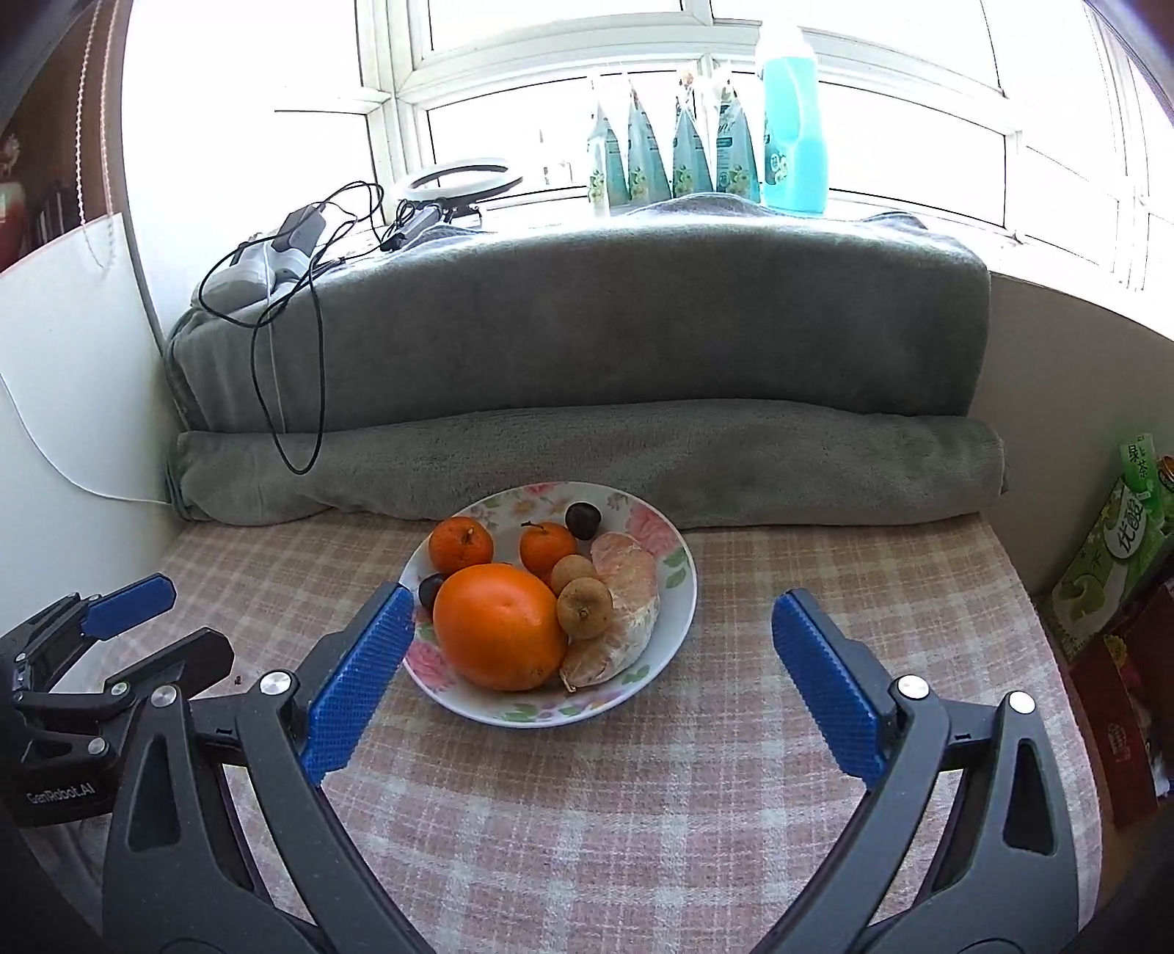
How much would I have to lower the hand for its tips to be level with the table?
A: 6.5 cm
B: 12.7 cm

B: 12.7 cm

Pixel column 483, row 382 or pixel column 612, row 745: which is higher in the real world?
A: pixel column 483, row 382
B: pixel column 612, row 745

A: pixel column 483, row 382

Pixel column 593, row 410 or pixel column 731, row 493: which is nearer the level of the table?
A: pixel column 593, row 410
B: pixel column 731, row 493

B: pixel column 731, row 493

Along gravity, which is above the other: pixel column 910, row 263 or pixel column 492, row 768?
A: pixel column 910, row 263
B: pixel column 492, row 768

A: pixel column 910, row 263

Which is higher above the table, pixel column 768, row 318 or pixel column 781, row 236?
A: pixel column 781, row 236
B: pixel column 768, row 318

A: pixel column 781, row 236

